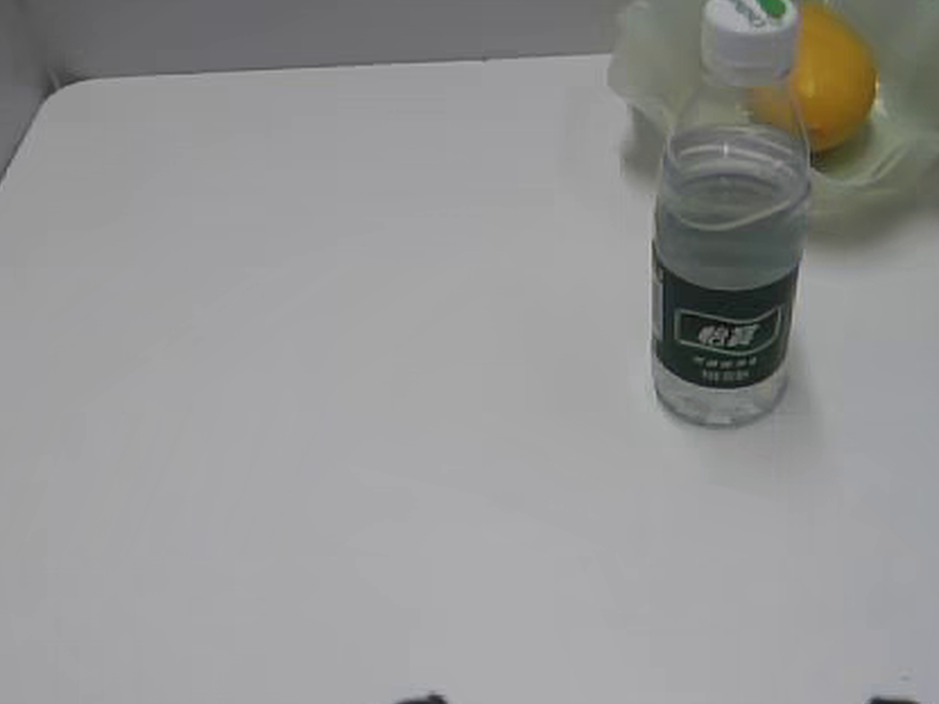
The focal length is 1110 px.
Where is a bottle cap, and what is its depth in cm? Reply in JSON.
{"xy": [750, 23], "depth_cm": 36.3}
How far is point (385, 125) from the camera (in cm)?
64.8
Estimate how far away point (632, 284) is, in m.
0.547
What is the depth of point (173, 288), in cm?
55.1
